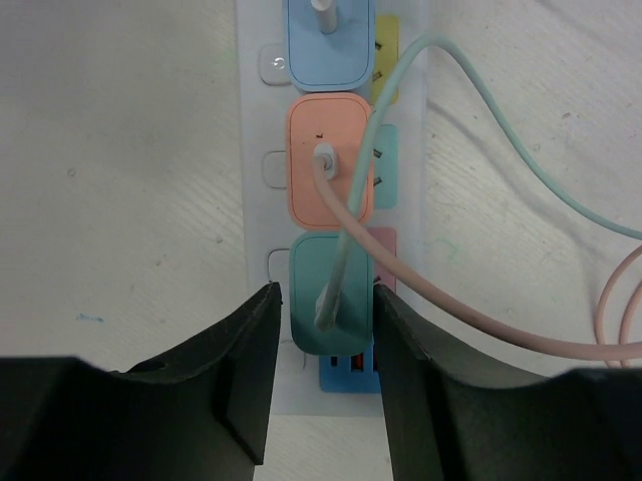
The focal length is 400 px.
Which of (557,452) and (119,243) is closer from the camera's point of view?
(557,452)

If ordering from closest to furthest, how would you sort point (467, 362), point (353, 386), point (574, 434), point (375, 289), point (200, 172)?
1. point (574, 434)
2. point (467, 362)
3. point (375, 289)
4. point (353, 386)
5. point (200, 172)

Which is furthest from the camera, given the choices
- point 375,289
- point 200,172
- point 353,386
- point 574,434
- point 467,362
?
point 200,172

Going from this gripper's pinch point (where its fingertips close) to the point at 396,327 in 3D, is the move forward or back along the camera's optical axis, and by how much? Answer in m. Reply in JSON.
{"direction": "back", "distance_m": 0.050}

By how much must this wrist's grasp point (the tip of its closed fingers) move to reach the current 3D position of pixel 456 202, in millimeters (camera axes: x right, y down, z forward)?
(64, -39, 43)

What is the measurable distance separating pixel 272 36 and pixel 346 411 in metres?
0.166

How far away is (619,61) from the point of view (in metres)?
0.176

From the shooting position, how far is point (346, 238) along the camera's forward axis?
128 mm

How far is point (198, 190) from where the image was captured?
0.202 m

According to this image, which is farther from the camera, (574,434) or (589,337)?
(589,337)

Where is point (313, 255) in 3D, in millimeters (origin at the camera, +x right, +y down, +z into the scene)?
(-5, 3, 133)

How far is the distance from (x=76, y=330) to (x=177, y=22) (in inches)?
6.84

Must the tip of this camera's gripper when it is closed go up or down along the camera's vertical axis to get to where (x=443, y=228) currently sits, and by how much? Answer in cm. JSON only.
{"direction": "up", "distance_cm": 2.7}

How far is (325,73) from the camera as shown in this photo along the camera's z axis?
12.0 centimetres

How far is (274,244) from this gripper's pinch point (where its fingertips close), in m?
0.037

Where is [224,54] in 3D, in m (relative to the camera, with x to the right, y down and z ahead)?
(-0.051, -0.093, 0.190)

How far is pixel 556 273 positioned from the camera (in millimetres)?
194

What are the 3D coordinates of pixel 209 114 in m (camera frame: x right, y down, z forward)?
(-0.060, -0.066, 0.195)

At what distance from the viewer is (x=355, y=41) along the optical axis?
4.62 inches

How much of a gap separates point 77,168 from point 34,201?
1.26 inches

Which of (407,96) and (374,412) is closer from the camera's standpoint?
(407,96)

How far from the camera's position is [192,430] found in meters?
0.059

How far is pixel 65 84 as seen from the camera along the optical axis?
198mm

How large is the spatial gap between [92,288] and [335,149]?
0.170 meters

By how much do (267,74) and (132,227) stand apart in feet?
0.362

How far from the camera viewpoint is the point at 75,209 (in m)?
0.209
